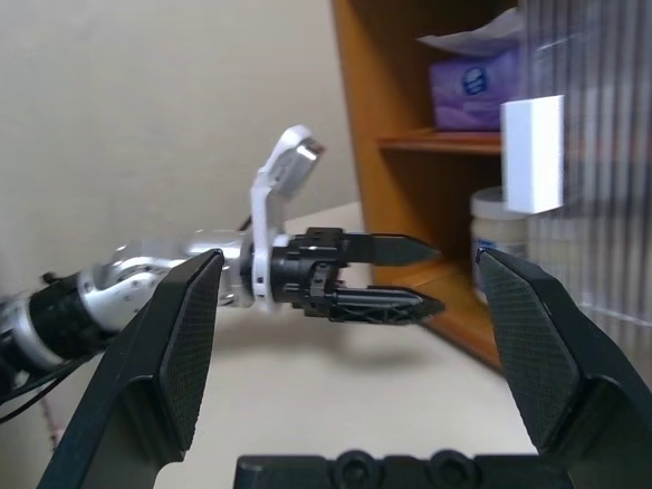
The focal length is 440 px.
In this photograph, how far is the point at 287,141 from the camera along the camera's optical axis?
0.277 metres

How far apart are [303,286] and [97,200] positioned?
2.415ft

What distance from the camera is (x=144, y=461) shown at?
0.234 feet

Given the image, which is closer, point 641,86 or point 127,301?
point 641,86

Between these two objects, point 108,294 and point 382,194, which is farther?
point 382,194

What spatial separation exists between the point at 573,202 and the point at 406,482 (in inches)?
8.60

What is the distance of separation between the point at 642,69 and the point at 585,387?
0.179 meters

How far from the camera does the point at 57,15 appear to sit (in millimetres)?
789

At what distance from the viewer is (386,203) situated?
415 millimetres

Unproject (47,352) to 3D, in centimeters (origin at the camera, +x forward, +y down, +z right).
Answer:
(31.7, 8.0, -20.5)

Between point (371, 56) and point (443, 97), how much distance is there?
74mm

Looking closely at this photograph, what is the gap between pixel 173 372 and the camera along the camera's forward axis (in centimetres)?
7.3

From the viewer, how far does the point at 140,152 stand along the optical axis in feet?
2.910

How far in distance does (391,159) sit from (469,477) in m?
0.362

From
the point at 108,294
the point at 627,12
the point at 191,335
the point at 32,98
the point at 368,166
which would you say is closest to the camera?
the point at 191,335

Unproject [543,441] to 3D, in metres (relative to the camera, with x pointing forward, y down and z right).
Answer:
(0.078, 0.035, 0.038)

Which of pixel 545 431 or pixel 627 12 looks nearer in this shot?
pixel 545 431

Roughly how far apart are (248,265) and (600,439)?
25.7 centimetres

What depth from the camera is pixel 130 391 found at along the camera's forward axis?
6.6cm

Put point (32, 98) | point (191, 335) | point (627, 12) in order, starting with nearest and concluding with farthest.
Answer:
point (191, 335), point (627, 12), point (32, 98)

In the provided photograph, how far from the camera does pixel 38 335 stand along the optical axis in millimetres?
313

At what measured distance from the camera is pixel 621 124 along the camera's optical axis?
201 millimetres

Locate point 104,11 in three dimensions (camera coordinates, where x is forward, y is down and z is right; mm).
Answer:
(814, -446, -424)
